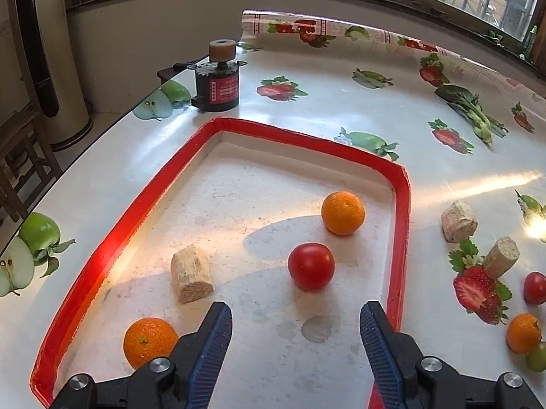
### Straight-line distance, the red-rimmed tray at (334, 158) to the red tomato at (310, 260)?
~133 mm

### How wide should I open the fingers to get around the red tomato at (310, 260)?
~31 mm

### Looking at this photo, is the red-rimmed tray at (334, 158) or the red tomato at (310, 260) farther from where the picture was taken?
the red-rimmed tray

